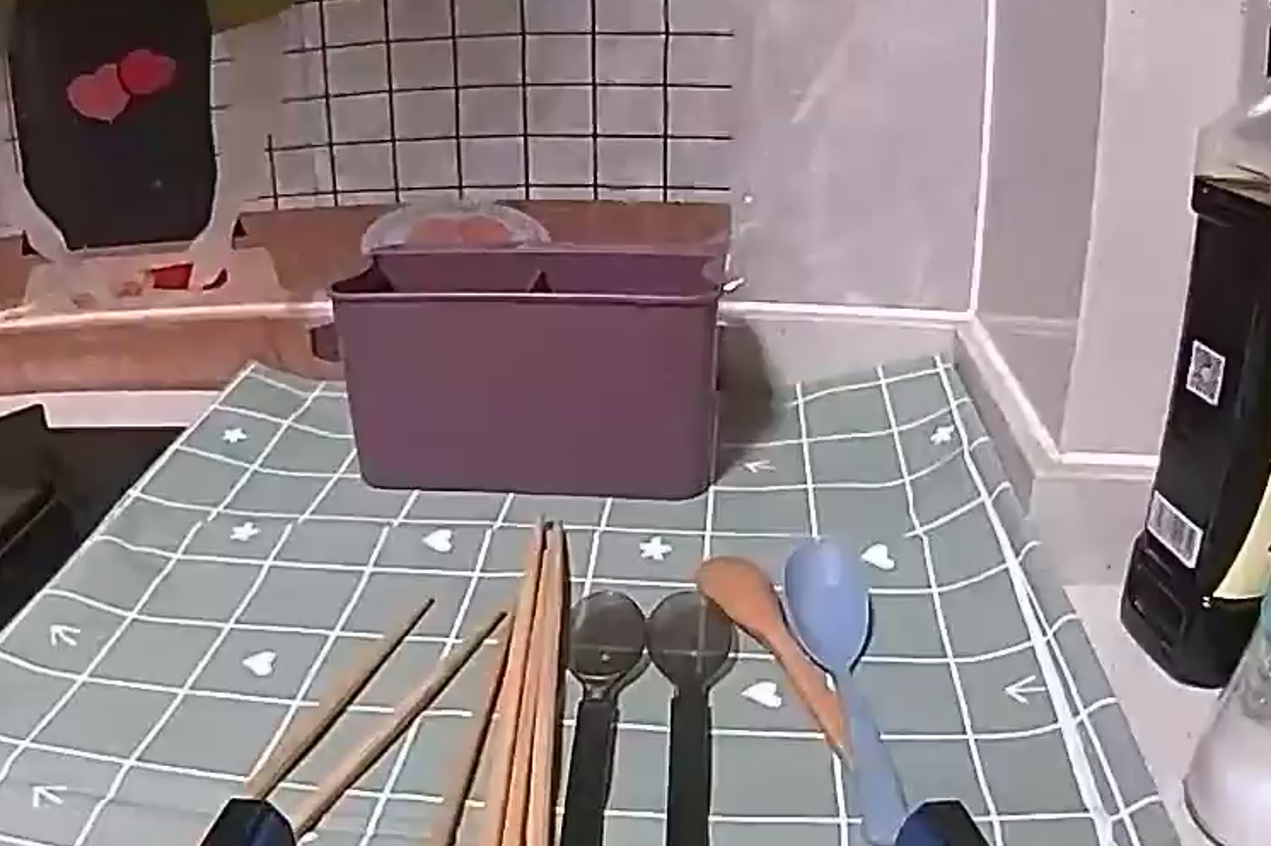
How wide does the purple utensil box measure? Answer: 182 mm.
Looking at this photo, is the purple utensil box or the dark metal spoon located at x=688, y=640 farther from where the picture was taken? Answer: The purple utensil box.
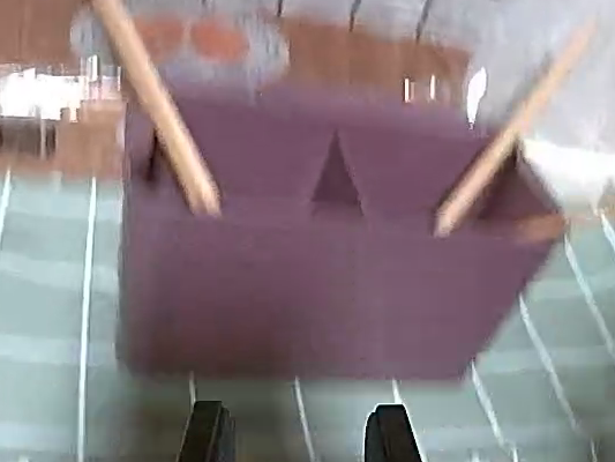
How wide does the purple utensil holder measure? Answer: 157 mm.
